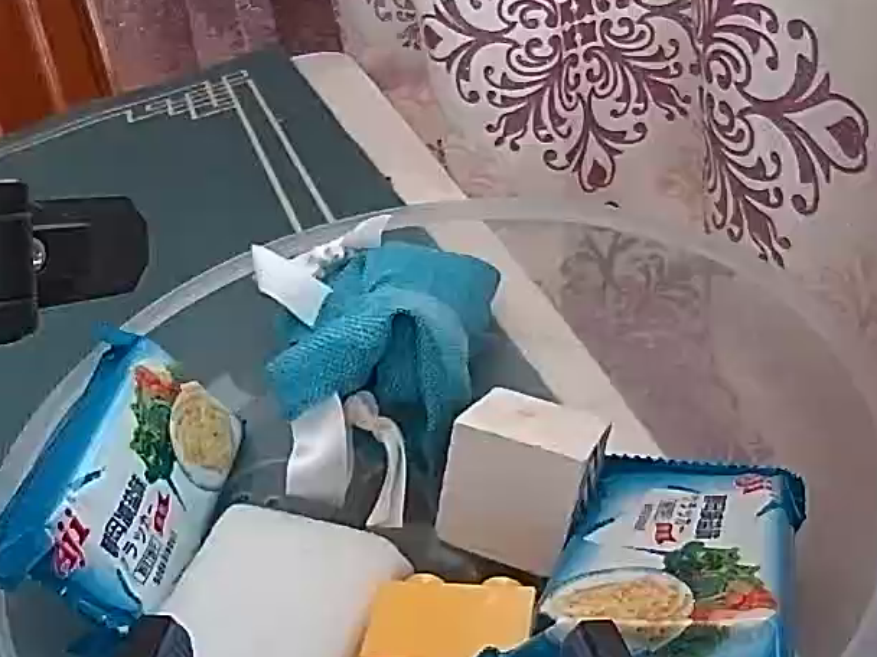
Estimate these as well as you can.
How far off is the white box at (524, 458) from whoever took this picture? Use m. Roughly 0.185 m from the viewpoint.
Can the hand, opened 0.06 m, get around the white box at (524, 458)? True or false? true
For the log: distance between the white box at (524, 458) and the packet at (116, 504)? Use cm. Estimated: 9.2 cm.
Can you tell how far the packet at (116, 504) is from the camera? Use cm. The depth is 19.8 cm.
